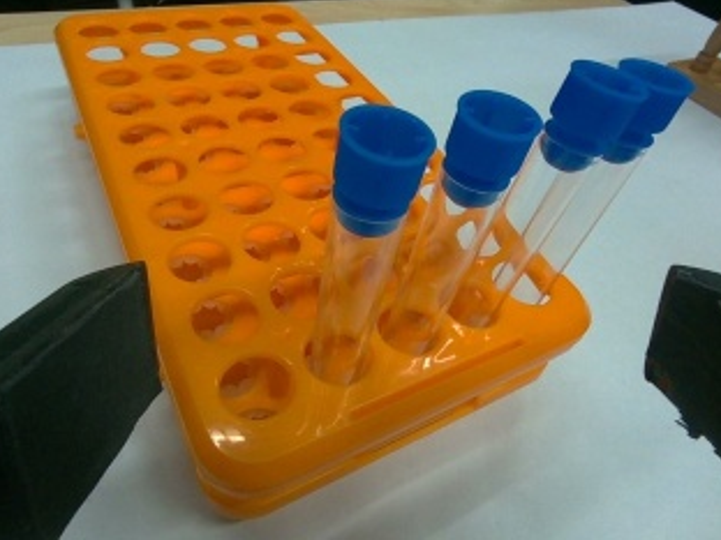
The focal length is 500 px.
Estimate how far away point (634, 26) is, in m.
0.504
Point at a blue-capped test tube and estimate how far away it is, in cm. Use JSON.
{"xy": [384, 146], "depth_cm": 8.5}
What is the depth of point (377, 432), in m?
0.126
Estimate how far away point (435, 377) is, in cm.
13.3
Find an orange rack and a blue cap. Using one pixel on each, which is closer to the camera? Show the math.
Orange rack: pixel (216, 86), depth ≈ 21.4 cm
Blue cap: pixel (495, 130), depth ≈ 9.3 cm
Depths: 9.3 < 21.4
Closer to the camera: blue cap
